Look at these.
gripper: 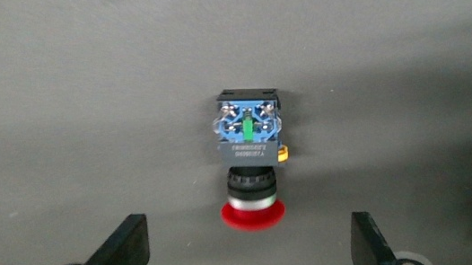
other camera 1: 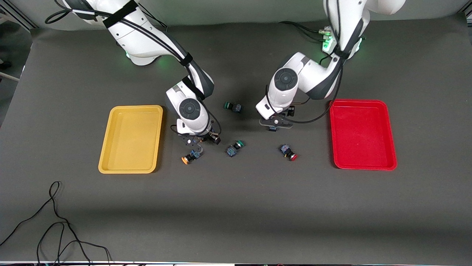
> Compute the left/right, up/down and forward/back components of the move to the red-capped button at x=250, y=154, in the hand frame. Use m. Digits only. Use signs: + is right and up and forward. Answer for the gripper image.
-0.003, +0.031, +0.036
